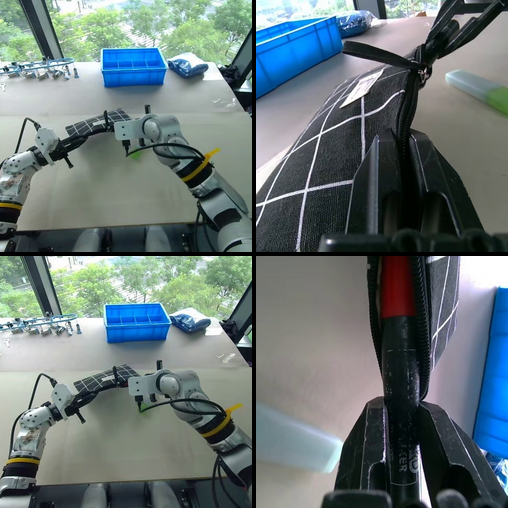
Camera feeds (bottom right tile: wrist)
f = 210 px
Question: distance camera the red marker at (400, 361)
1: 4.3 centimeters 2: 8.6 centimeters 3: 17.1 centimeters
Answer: 2

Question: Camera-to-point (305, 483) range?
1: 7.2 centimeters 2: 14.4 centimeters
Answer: 2

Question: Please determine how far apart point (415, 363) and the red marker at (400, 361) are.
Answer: 0.7 centimeters

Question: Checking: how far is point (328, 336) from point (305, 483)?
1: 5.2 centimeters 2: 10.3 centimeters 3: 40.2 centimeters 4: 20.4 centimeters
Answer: 2

